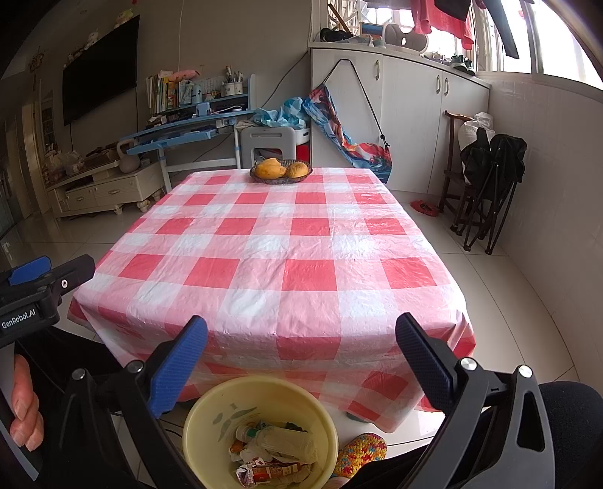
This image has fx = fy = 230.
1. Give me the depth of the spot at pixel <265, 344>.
18.7 centimeters
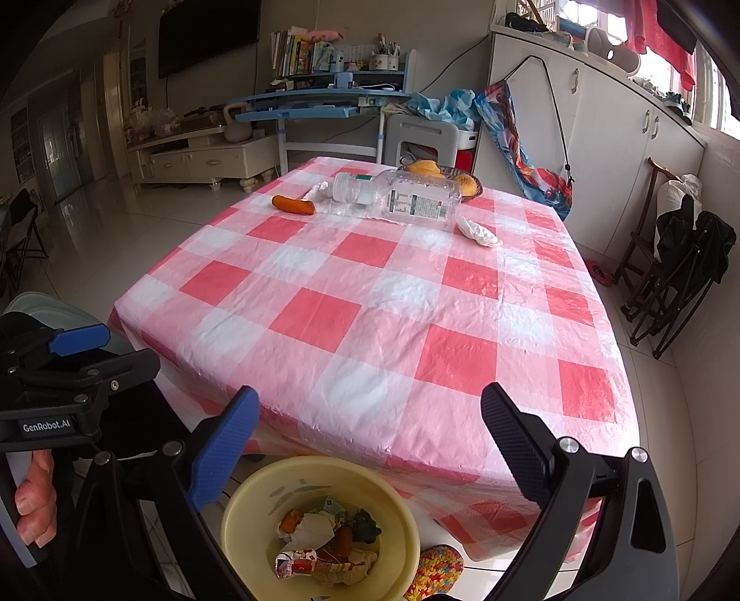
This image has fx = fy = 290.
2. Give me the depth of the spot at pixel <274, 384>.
16.7 centimeters
